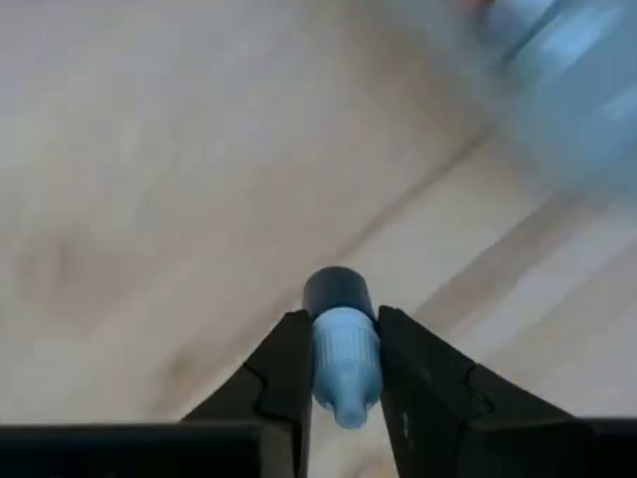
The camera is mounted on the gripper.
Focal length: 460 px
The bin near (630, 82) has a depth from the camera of 8.6 in.
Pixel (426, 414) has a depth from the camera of 2.7 in.
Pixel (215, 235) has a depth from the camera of 8.0 in.
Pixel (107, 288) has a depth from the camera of 8.0 in.
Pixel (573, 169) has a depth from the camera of 8.7 in.
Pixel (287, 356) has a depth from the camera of 3.1 in.
